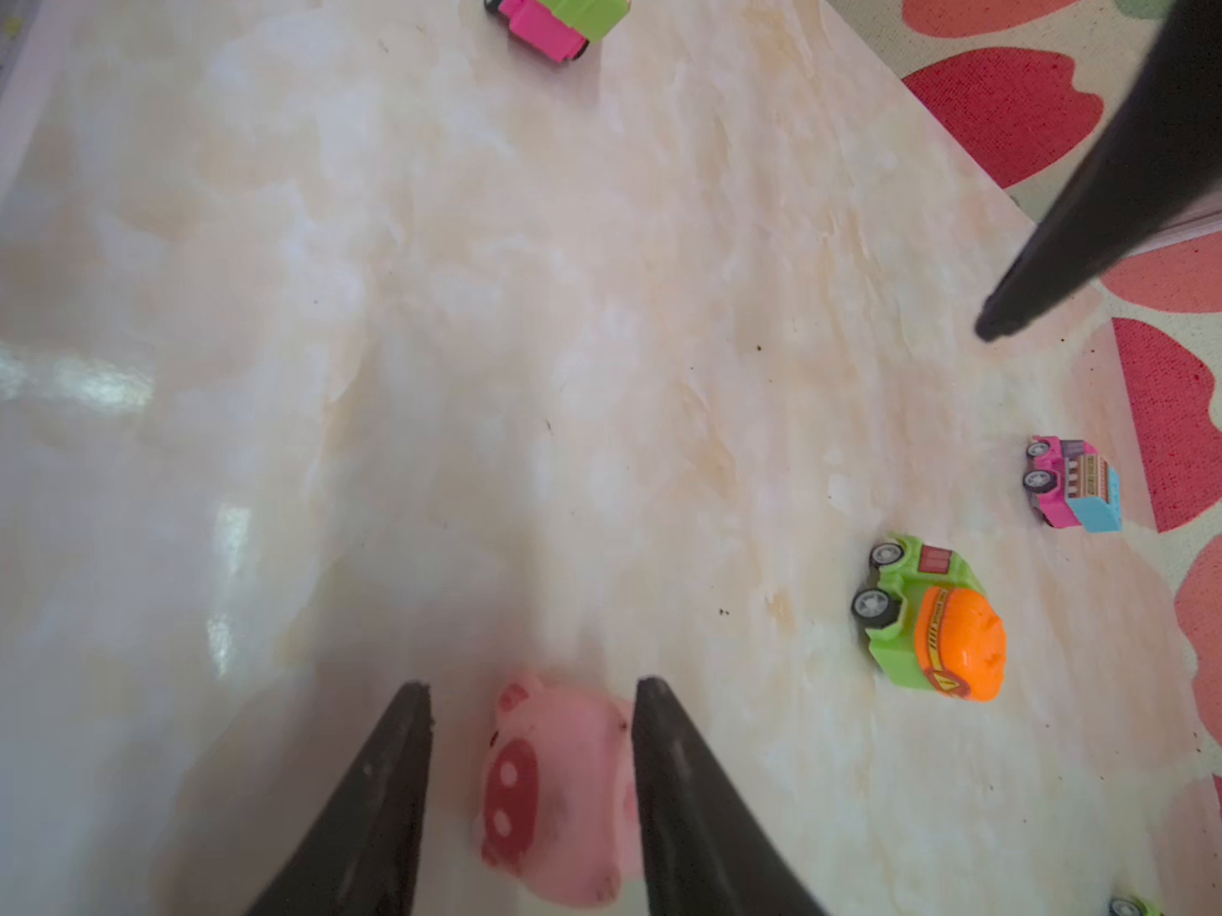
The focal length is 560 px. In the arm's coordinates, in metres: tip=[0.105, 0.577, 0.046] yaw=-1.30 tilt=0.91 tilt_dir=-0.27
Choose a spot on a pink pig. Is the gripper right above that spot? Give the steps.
Pink pig: at (555, 788)
Where the gripper would land: (452, 682)
Offset right in the picture ≈ 0.006 m
Offset up in the picture ≈ -0.012 m
Picture right, in the arm's axes = (cos(yaw), sin(yaw)) = (cos(-1.30), sin(-1.30)) = (0.267, -0.964)
Picture up, in the arm's axes = (-sin(yaw), cos(yaw)) = (0.964, 0.267)
Move = offset right · picture right + offset up · picture up = 0.006 · (0.267, -0.964) + (-0.012) · (0.964, 0.267) = (-0.010, -0.009) m
Goal = tip + move = (0.105, 0.577) + (-0.010, -0.009) = (0.095, 0.568) m
Distance to move = √((-0.010)² + (-0.009)²) = 0.013 m
Lined up (within 0.02 m)? 0.013 < 0.02, so yes
